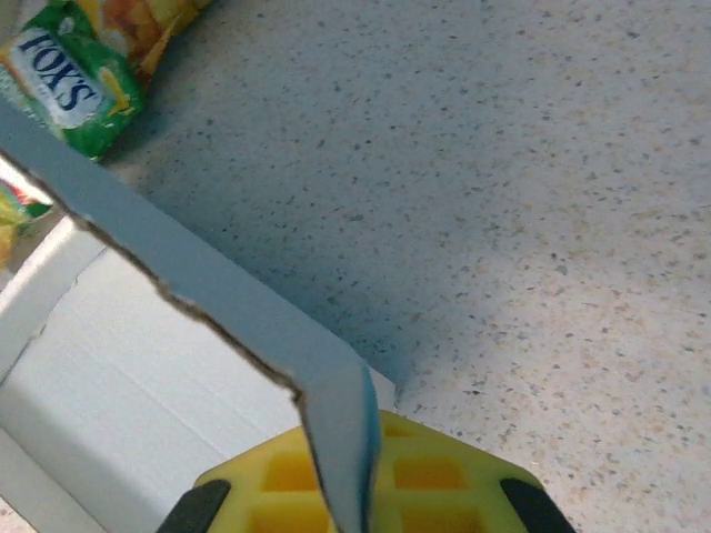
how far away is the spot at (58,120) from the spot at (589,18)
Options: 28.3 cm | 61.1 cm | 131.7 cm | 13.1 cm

28.3 cm

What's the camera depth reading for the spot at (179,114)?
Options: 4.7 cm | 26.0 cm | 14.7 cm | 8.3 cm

26.0 cm

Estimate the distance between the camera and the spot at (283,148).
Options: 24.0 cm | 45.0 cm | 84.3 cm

24.0 cm

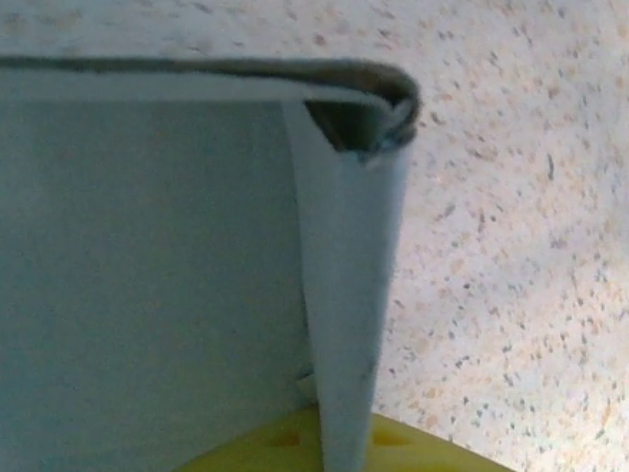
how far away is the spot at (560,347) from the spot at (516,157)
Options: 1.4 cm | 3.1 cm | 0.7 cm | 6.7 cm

6.7 cm

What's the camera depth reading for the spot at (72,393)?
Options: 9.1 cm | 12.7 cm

12.7 cm

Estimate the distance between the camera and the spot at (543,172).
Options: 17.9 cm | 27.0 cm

17.9 cm

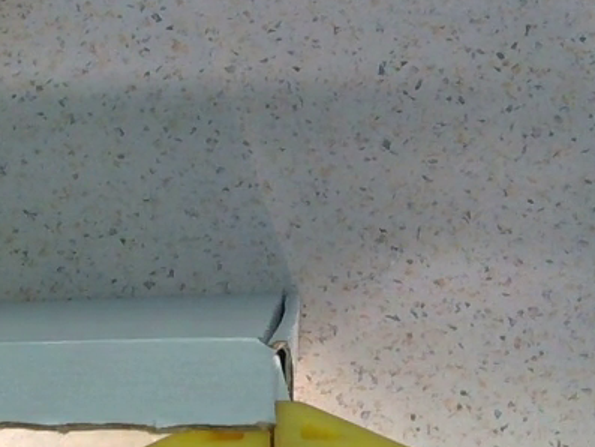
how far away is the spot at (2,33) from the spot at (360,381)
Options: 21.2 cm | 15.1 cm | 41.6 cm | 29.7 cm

21.2 cm

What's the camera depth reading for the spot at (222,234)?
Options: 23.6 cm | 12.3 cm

23.6 cm

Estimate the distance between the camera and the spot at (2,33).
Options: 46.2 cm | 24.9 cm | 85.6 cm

24.9 cm

